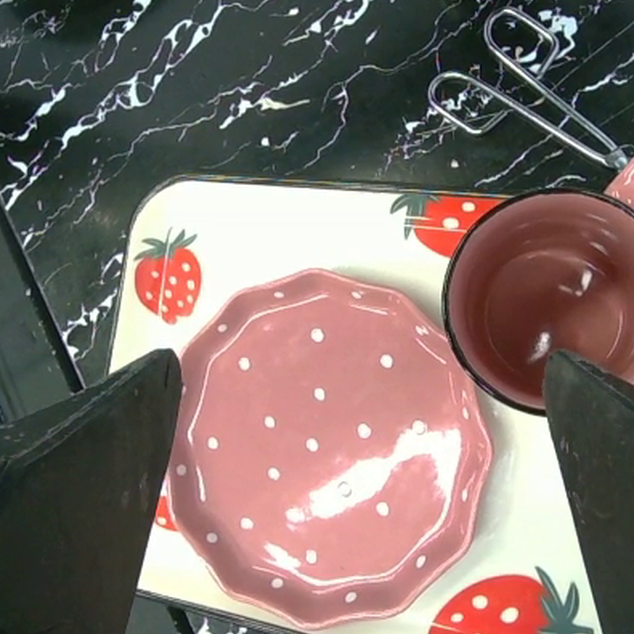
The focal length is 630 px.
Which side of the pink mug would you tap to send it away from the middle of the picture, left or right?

left

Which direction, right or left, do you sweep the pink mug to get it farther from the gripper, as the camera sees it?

right

